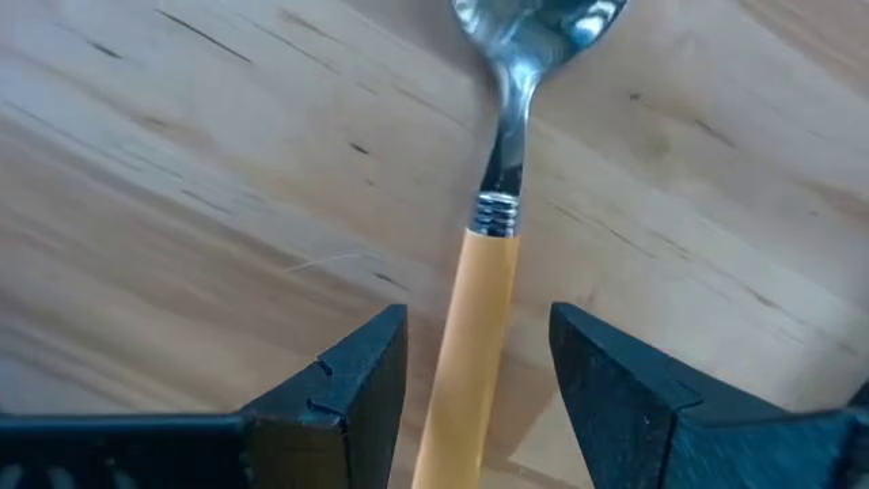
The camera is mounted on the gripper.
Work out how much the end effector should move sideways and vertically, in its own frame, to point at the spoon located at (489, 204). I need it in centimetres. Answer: 0.1cm to the right; 2.8cm up
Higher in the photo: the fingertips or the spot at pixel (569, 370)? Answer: The fingertips
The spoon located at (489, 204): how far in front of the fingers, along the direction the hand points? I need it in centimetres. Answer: 0.6cm
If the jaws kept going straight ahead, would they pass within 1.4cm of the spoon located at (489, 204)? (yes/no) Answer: No
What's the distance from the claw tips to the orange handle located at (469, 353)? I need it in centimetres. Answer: 1.1cm
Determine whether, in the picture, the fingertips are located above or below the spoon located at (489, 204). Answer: Below
